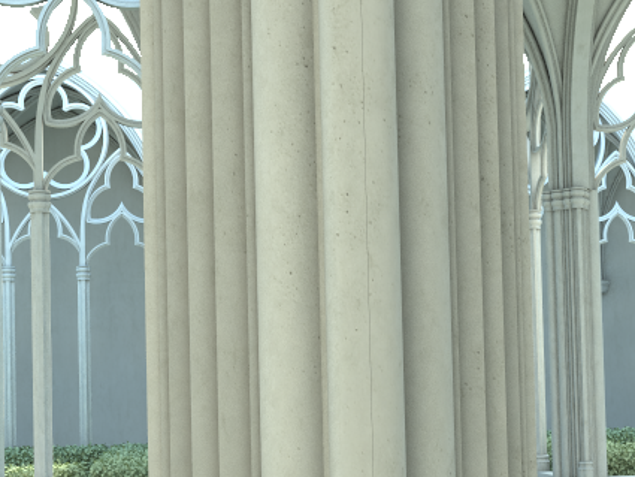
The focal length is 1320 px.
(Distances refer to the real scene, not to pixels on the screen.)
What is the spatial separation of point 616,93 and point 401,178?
2564 centimetres

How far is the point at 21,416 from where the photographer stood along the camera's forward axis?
2732 cm

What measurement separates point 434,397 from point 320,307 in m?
0.24

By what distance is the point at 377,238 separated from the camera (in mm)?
2113

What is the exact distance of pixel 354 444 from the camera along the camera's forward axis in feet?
6.80

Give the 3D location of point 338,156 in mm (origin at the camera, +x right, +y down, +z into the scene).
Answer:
(34, -130, 2133)

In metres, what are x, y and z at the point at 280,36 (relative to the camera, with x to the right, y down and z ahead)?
(-0.06, -0.33, 2.23)

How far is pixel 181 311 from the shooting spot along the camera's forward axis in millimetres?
2325

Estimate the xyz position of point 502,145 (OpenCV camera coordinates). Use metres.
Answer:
(0.34, -0.17, 2.43)

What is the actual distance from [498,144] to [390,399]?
586 mm

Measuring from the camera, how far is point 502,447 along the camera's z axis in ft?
7.60

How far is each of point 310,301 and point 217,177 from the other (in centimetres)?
28

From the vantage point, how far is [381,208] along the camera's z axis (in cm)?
212

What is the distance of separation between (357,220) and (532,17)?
14.4 m

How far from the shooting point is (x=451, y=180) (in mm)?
2302

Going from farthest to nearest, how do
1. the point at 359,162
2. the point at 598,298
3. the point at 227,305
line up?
the point at 598,298 > the point at 227,305 > the point at 359,162

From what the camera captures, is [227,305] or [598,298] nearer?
[227,305]

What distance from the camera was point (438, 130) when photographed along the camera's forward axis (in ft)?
7.41

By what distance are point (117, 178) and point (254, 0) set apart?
85.9ft

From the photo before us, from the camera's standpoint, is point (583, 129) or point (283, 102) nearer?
point (283, 102)

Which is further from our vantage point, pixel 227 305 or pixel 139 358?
pixel 139 358

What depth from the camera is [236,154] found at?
2297 mm

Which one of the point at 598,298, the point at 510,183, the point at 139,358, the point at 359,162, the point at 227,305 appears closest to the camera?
the point at 359,162
